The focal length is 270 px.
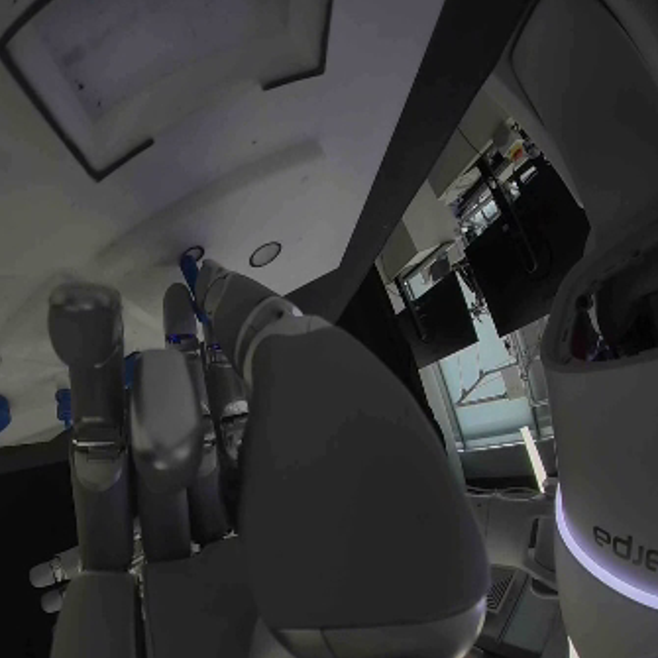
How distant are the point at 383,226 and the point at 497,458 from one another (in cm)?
433.0

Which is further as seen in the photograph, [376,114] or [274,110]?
[376,114]

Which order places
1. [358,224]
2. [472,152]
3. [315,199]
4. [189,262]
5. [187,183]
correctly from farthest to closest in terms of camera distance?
1. [472,152]
2. [358,224]
3. [315,199]
4. [189,262]
5. [187,183]

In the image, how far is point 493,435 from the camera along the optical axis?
11.314 ft

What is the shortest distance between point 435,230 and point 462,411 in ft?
9.965

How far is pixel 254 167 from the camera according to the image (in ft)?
0.341

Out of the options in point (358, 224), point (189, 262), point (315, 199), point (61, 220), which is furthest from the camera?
point (358, 224)

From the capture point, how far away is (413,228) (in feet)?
4.612

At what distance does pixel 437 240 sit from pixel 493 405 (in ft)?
9.228

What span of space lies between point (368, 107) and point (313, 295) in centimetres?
22.8

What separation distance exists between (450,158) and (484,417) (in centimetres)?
351.3

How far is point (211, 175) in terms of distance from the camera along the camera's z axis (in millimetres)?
95

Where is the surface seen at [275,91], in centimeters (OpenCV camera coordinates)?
(-1.5, -6.9, 8.1)

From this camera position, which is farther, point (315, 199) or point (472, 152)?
point (472, 152)

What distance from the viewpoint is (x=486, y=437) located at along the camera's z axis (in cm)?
355.5

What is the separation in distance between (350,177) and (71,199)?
14.2cm

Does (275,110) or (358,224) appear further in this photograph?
(358,224)

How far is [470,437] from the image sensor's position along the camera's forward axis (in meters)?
3.768

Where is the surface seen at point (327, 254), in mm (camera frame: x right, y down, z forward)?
(-1, -54, 239)

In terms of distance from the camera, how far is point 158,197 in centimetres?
8.6

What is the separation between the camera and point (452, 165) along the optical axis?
0.905 m

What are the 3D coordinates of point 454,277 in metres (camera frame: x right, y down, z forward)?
(0.710, -0.240, 1.433)

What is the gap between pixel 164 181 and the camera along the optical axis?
0.082m
